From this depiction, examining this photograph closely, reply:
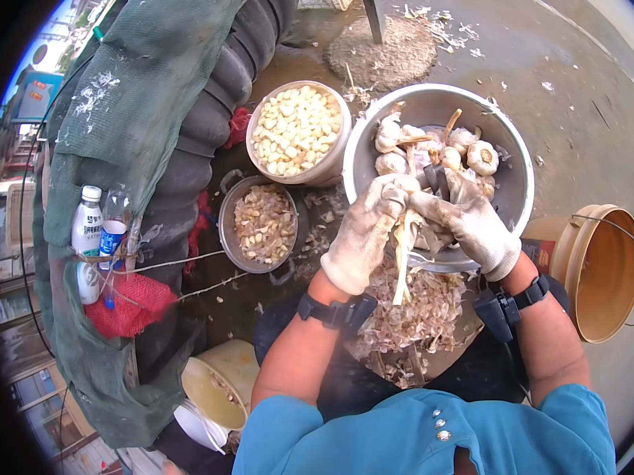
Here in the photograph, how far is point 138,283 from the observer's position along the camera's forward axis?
353 mm

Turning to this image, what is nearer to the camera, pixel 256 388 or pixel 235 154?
pixel 256 388

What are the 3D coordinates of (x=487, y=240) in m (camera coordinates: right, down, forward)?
(0.173, 0.003, 0.204)

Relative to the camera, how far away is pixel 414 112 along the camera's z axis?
383mm

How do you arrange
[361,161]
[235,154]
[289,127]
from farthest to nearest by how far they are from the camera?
[235,154] > [289,127] > [361,161]

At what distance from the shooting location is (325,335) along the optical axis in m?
0.285

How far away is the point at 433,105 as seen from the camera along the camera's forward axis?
357 millimetres

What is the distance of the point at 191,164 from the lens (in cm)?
50.6

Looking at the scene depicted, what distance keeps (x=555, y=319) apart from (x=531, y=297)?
0.055 metres

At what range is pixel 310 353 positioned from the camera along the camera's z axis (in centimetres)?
27.8

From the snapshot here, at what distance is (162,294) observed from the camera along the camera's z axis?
14.96 inches

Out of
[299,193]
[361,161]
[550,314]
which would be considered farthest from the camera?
[299,193]

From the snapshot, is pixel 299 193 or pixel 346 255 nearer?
pixel 346 255

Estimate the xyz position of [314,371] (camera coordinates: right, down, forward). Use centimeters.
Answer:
(-0.8, 17.5, 28.4)

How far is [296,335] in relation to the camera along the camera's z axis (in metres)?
0.279

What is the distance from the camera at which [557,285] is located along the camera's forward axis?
0.761 ft

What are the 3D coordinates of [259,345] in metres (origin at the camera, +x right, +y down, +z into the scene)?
(-0.093, 0.165, 0.344)

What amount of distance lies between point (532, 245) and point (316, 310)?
597 millimetres

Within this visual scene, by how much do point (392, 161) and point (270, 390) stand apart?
397 millimetres

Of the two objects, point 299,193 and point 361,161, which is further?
point 299,193

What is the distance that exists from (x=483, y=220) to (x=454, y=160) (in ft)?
0.606

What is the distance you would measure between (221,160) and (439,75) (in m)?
0.885

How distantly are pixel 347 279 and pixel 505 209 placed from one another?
0.311m
